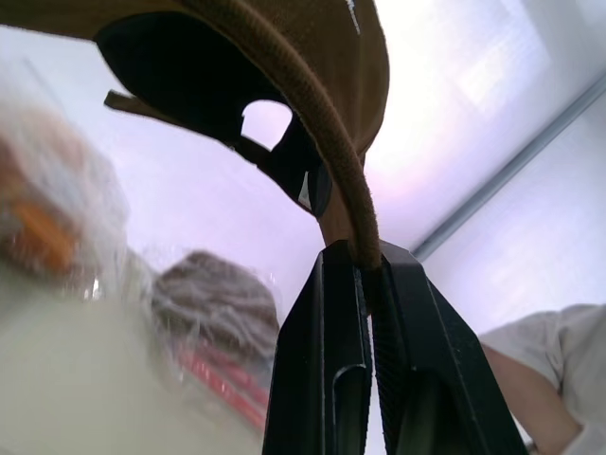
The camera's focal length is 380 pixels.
- Find the distance between the cap near x=285, y=66 and the camera.
- roughly 6.6 cm
- What's the range from the camera to the spot at x=344, y=266?
- roughly 7.7 cm
- distance from camera to the spot at x=349, y=286?
- roughly 7.2 cm
- depth of the spot at x=356, y=229
- roughly 7.8 cm
- Estimate the real-world distance between the spot at x=349, y=286 and the cap near x=285, y=66.
- roughly 4.2 cm
